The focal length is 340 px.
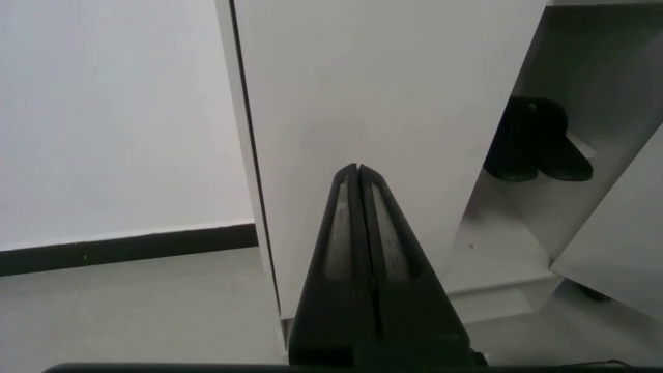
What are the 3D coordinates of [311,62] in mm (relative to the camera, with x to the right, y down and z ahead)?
(-16, -109, 289)

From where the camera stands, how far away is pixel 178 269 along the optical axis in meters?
0.825

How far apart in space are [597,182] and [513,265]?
0.218 meters

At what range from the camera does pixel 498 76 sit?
335 mm

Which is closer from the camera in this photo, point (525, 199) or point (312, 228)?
point (312, 228)

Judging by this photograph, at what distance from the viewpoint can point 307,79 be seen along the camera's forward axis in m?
0.298

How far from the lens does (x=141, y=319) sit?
2.432ft

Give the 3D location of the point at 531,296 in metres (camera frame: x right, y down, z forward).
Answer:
(0.456, 0.242, 0.759)

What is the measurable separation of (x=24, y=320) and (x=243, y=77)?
2.756 feet

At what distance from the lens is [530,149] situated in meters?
0.536

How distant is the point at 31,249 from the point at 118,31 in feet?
1.897

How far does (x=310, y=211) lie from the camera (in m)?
0.409

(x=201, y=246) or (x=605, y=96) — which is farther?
(x=201, y=246)

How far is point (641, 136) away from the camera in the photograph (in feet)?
1.592

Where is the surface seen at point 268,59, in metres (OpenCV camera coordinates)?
(-0.051, -0.108, 0.279)

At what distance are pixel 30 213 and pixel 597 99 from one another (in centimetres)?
111.4

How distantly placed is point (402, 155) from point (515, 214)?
0.530m

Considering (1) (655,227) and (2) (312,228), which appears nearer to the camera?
(2) (312,228)

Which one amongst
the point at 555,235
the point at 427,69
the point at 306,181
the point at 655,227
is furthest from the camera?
the point at 555,235

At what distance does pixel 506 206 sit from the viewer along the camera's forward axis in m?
0.790

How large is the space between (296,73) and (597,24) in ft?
1.804

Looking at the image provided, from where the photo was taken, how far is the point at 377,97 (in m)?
0.325

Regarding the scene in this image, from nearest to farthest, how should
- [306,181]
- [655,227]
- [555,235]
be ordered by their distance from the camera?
[306,181]
[655,227]
[555,235]
